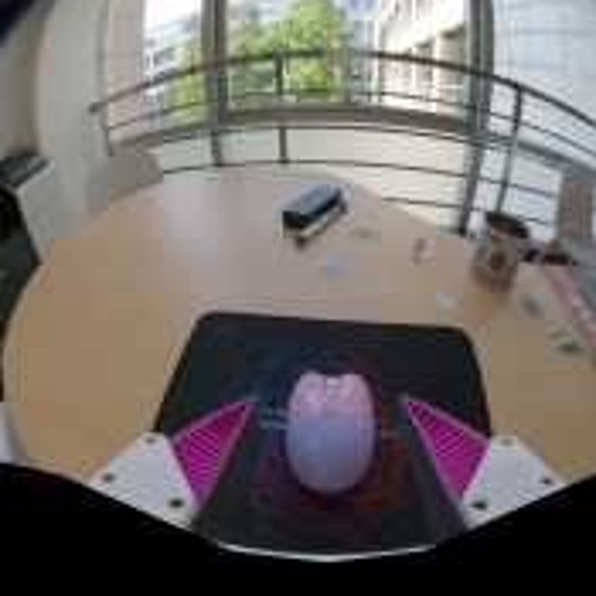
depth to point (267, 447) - 21.7 cm
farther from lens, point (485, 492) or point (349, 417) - point (349, 417)
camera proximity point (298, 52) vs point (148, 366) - point (148, 366)
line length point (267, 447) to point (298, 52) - 161.9 cm
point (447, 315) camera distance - 31.1 cm
